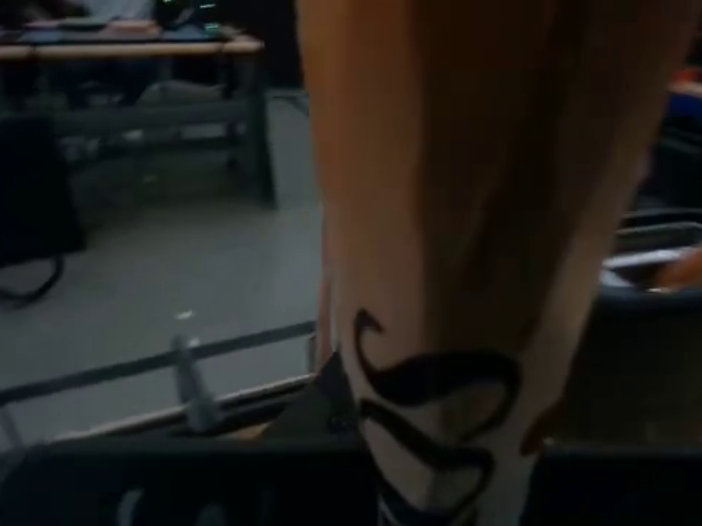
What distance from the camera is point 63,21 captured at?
7.829 ft

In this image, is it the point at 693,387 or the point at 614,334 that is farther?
the point at 693,387

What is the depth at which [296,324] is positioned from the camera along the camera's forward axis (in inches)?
71.09

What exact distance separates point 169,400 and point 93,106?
5.399 feet

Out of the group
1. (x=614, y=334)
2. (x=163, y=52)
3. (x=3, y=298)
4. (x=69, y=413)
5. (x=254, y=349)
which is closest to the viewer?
(x=614, y=334)

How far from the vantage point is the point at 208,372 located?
5.107 feet

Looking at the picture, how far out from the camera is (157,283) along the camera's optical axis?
2018 mm

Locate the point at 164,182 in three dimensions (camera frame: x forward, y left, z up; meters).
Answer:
(2.926, 1.165, 0.504)

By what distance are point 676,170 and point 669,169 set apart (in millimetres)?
41

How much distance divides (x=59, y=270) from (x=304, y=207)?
1.289m

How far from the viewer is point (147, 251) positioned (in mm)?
2237

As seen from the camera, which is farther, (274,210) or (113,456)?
(274,210)

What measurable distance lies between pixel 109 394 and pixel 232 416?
1.330 meters

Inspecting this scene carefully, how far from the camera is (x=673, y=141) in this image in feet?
8.496

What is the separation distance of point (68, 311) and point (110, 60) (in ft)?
4.072

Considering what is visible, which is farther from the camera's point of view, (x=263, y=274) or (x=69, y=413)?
(x=263, y=274)

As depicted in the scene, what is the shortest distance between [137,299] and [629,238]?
1892 millimetres

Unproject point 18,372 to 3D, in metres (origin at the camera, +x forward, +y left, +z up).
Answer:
(1.534, 1.115, -0.368)

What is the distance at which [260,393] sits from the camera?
15.98 inches

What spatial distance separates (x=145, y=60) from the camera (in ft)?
7.679

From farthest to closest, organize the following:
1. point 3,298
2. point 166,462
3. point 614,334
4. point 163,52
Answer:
point 163,52
point 3,298
point 614,334
point 166,462

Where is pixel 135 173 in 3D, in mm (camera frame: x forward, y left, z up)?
(2914, 1347, 559)

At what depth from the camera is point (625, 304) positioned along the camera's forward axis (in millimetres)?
295
